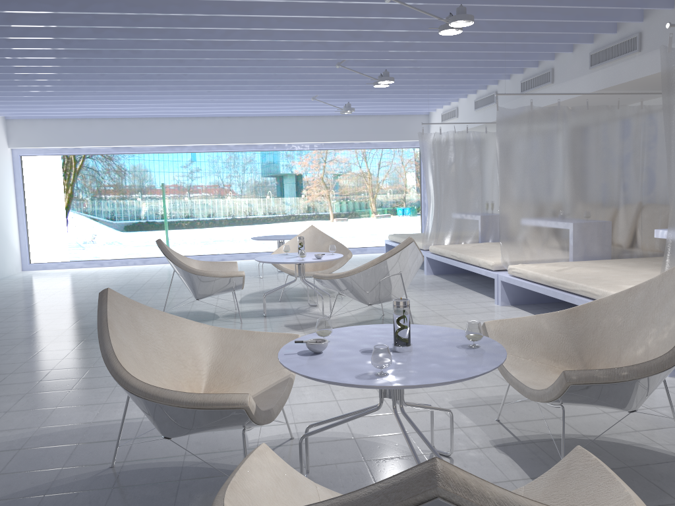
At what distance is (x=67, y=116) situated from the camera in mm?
9410

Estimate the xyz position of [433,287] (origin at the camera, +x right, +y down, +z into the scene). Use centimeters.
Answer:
(110, 40, 670)

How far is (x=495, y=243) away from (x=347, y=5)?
12.9ft

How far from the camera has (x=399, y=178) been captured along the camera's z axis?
1225 cm

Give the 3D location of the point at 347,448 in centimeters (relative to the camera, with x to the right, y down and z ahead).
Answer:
(4, 85, 255)

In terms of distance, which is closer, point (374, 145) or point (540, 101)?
point (540, 101)

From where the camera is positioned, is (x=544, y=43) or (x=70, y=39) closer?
(x=70, y=39)

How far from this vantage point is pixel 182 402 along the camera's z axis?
6.21 feet

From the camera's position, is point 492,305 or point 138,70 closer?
point 492,305

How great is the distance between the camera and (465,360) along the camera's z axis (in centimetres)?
197

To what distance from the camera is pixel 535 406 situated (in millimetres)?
2973

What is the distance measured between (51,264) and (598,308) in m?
9.21

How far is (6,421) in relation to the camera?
9.85 ft

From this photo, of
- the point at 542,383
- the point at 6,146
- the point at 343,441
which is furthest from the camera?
the point at 6,146

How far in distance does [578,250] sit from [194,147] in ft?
21.8

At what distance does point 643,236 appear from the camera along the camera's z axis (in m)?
5.76

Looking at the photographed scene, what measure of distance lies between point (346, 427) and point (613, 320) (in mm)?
1323

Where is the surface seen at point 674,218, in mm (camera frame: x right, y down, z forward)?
(1954, -201, 3395)

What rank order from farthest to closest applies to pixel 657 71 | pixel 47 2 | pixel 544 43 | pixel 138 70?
1. pixel 138 70
2. pixel 544 43
3. pixel 657 71
4. pixel 47 2

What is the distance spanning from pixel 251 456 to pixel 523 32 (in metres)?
4.76

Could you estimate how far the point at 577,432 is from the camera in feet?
8.66

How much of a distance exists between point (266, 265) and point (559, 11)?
5.90 metres

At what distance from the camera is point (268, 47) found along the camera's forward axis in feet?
17.8
